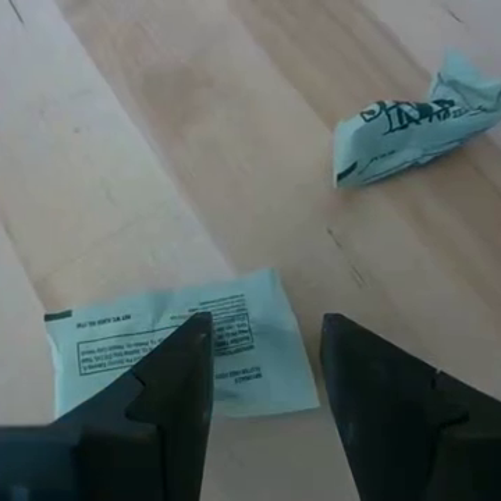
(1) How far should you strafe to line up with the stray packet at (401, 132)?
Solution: 0.032 metres right.
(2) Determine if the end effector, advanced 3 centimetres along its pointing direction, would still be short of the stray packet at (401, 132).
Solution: No.
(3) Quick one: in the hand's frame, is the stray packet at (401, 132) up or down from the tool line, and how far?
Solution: 0.046 metres up.
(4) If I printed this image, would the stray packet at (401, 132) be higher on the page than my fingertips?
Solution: Yes.
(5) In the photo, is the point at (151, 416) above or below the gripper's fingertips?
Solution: Below.
